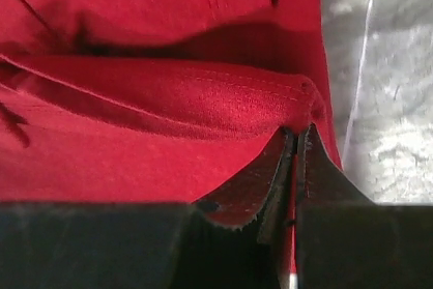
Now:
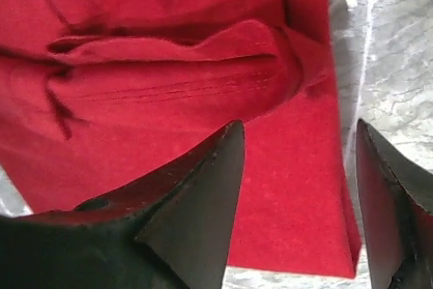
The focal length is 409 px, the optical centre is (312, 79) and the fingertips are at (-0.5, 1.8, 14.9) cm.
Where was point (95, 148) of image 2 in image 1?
[67, 148]
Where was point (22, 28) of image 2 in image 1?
out of view
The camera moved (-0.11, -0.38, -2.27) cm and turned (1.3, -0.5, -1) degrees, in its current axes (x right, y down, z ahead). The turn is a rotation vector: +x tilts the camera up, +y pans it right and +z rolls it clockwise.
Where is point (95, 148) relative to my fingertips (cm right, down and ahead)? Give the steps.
Same point in image 1: (67, 148)
Lens distortion: small
Corrected for the turn = (67, 148) rotated by (-1.3, 0.5, 1) degrees = (70, 153)
Parallax in x = 70 − 95 = -25 px
Pixels from centre = 70 − 312 = -242 px
Depth = (focal length × move right − pixels from centre × move ahead) / parallax = (409 × (-0.11) − (-242) × (-2.27)) / (-25) = (-44.99 − 549.34) / (-25) = -594.33 / (-25) = 23.8 cm
Right of the camera ≈ -12.8 cm
Down from the camera ≈ 4.0 cm
Offset = (right, down, depth) − fingertips = (-12.8, 4.0, 23.8) − (-0.5, 1.8, 14.9) = (-12.3, 2.2, 8.9) cm
Between the fingers? no
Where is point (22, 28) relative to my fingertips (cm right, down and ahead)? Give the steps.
Same point in image 1: out of view, so can't triangulate
Estimated depth ≈ 20.4 cm
Right of the camera ≈ -14.7 cm
Down from the camera ≈ -2.6 cm
Offset = (right, down, depth) − fingertips = (-14.7, -2.6, 20.4) − (-0.5, 1.8, 14.9) = (-14.2, -4.4, 5.5) cm
Between the fingers? no
